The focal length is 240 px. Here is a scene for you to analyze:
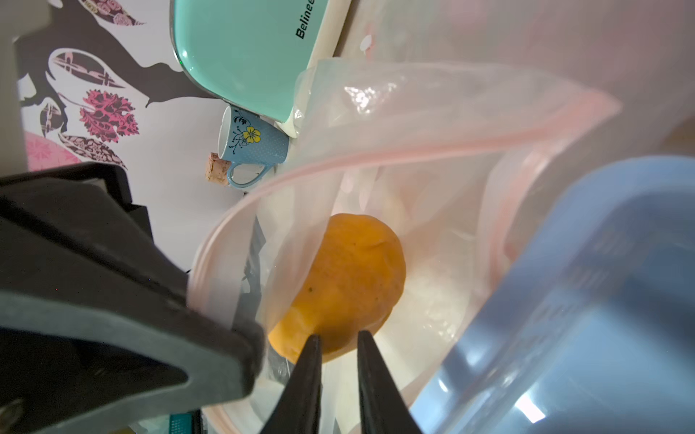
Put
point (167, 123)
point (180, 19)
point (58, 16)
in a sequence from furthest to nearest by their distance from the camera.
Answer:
point (167, 123), point (58, 16), point (180, 19)

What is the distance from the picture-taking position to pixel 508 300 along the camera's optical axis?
79 millimetres

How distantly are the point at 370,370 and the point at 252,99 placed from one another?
0.337 m

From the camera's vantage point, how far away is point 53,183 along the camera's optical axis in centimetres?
7.7

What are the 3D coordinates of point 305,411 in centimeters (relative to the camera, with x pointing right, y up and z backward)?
(-0.8, -4.8, -6.1)

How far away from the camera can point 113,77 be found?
41.4 centimetres

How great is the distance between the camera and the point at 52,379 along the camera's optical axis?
72 mm

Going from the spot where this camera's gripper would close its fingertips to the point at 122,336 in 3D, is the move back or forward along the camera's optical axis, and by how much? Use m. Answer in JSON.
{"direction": "back", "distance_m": 0.038}

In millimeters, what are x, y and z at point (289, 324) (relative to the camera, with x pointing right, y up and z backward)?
(-22, -48, -108)

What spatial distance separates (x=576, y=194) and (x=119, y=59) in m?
0.597

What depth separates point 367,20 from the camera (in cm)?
29.0

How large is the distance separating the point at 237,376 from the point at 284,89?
0.337m

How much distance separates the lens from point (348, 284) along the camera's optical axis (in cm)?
11.7

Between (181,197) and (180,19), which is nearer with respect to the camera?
(180,19)

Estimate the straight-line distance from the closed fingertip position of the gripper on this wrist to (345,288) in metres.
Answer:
0.026

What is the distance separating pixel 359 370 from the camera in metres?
0.085

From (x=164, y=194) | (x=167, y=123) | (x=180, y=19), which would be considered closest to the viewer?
(x=180, y=19)

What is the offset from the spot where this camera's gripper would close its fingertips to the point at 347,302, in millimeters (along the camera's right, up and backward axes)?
(3, 10, -19)

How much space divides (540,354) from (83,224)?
0.196 m

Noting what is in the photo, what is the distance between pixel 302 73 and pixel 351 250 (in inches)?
11.07

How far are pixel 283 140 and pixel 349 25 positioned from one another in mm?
194

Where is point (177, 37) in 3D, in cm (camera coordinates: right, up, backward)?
(-17.7, 17.6, -26.8)

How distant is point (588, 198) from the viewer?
0.220 feet

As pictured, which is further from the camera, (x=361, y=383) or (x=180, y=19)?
(x=180, y=19)

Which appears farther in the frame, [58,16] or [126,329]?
[58,16]

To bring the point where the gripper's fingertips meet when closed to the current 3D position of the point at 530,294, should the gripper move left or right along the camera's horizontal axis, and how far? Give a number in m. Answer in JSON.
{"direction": "right", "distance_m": 0.059}

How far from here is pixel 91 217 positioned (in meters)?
0.073
